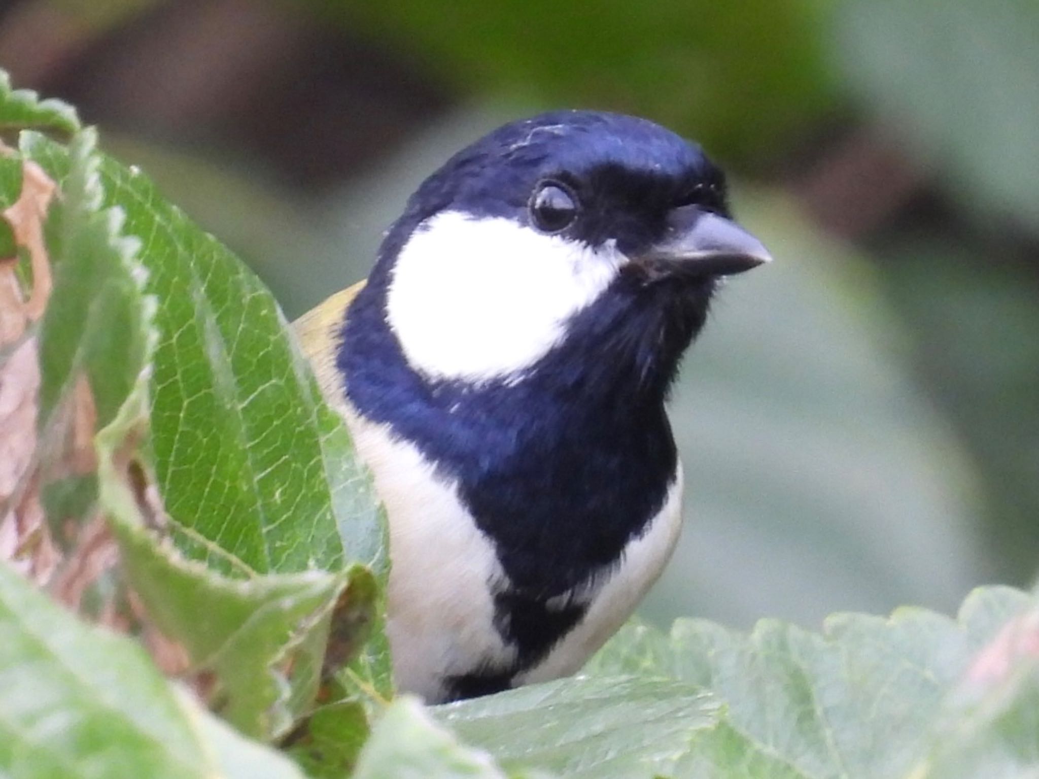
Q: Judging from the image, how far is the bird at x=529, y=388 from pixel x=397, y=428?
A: 1.2 centimeters.
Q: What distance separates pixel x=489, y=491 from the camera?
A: 21.0 centimeters.
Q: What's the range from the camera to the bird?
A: 21.6 centimeters.
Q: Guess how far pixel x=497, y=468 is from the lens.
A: 21.1 centimeters.
